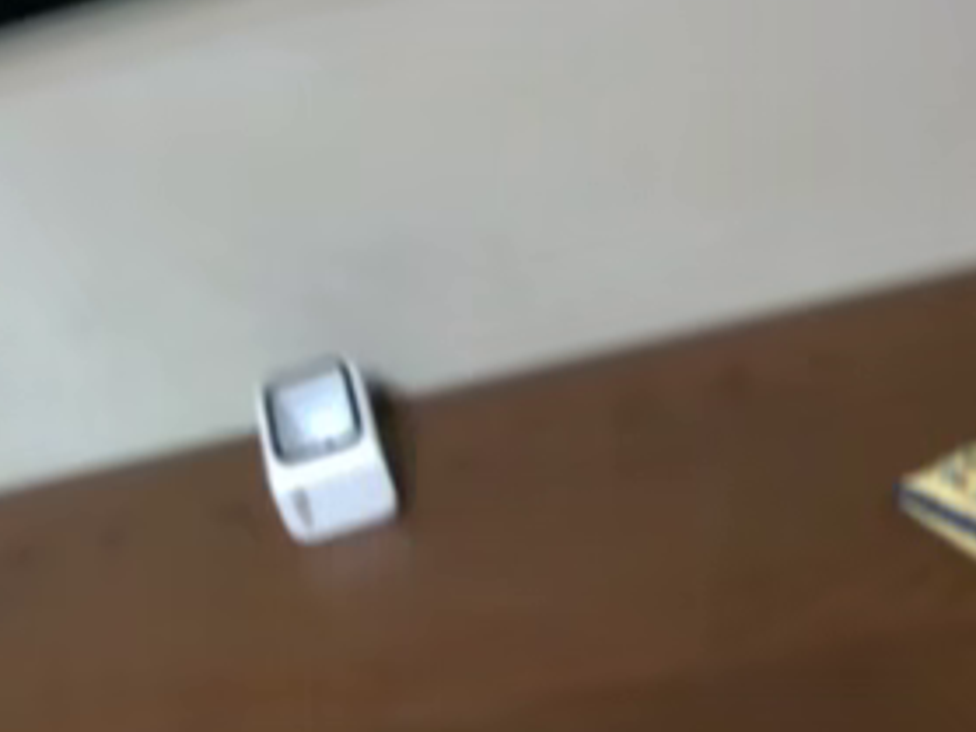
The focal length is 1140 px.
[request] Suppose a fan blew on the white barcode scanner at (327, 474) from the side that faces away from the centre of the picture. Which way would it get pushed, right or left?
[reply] right
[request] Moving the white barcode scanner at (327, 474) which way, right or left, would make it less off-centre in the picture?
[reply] right
